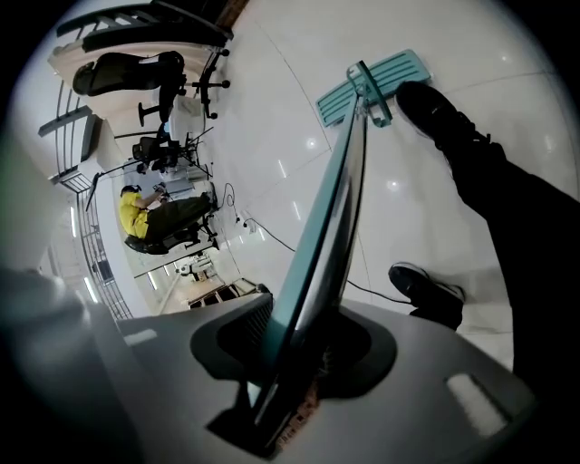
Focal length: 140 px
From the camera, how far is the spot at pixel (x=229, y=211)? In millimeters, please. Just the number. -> 1389
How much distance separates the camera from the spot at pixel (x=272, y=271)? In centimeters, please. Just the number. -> 110.1
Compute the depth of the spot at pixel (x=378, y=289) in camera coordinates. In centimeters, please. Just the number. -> 47.9
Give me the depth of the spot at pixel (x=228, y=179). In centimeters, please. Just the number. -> 115.4
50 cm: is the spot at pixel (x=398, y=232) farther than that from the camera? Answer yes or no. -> no
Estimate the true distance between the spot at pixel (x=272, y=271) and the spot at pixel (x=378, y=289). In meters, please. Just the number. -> 0.811
